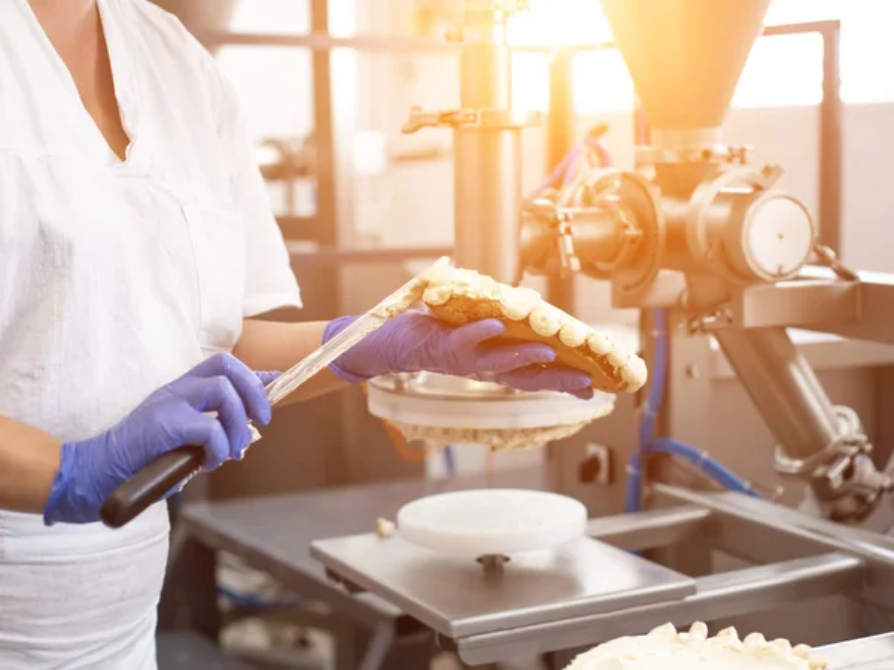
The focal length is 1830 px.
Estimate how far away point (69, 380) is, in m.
1.621
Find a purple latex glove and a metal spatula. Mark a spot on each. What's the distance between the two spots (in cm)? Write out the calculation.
Purple latex glove: at (455, 356), depth ≈ 160.2 cm
Metal spatula: at (276, 392), depth ≈ 152.3 cm
Offset across the image ≈ 15.2 cm
Depth offset = 160.2 − 152.3 = 7.9 cm
Distance = √(offset across the image² + depth offset²) = √(15.2² + 7.9²) = 17.1 cm
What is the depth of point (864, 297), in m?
1.856
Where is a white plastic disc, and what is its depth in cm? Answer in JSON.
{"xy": [492, 521], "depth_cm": 172.2}
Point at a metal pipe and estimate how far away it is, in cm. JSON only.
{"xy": [486, 167], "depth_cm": 174.4}
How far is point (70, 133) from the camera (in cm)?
163.5
